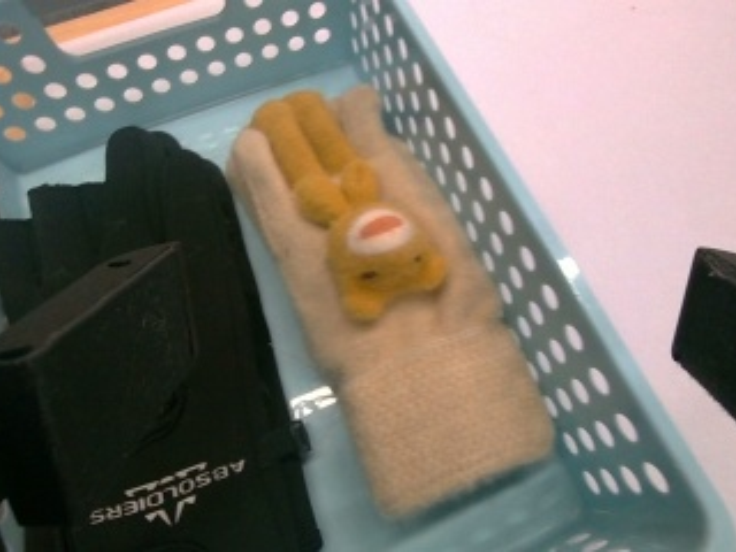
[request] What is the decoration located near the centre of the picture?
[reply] A yellow plush bear
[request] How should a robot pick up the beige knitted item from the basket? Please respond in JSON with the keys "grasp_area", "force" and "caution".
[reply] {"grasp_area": "the ribbed cuff", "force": "gentle but secure", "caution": "avoid pulling on the attached decoration and lift clear of the basket walls"}
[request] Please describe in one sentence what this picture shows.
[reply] A light blue perforated plastic basket on a pale surface holds a black glove and a fuzzy beige glove decorated with a yellow bear, with dark gripper fingers visible at the left and right edges.
[request] What's the distance to the blue basket at (x=606, y=380) from the camera position?
[reply] 143 mm
[request] In terms of distance from the camera, does the point at (x=702, y=93) exceed the black glove at (x=233, y=355)? Return a boolean.
[reply] true
